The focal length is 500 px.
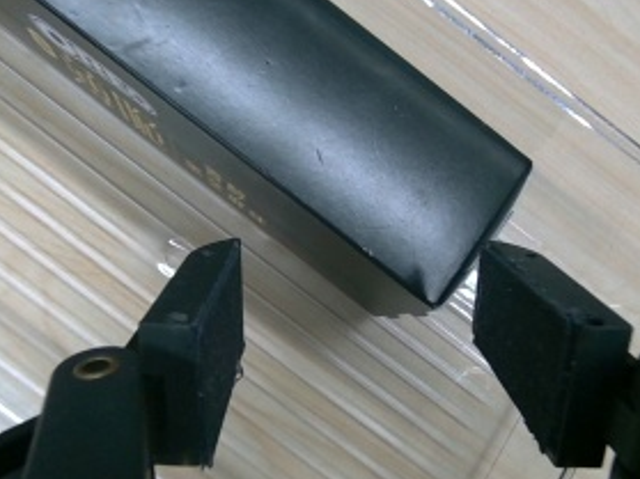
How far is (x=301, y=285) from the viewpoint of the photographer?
0.170 meters

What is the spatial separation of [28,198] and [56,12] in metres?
0.069

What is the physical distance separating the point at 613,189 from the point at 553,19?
77 mm

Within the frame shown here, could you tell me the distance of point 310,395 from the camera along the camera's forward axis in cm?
16.4

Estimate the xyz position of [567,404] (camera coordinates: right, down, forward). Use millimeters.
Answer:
(36, 24, 72)

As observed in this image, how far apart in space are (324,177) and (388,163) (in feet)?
0.052

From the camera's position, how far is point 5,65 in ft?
0.554

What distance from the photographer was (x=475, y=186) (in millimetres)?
121

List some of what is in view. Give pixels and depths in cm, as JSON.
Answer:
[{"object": "box", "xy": [292, 108], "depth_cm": 11.8}]

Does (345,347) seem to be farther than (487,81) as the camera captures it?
No

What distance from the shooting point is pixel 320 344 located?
0.168 m

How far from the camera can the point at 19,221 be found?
159 millimetres

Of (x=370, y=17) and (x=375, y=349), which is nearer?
(x=375, y=349)

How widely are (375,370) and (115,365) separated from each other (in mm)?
116

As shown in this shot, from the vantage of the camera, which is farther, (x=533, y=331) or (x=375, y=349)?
(x=375, y=349)

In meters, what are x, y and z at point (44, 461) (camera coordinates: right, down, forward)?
(-0.028, 0.023, 0.050)

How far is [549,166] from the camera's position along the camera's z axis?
0.197 metres

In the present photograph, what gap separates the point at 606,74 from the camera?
0.211 m
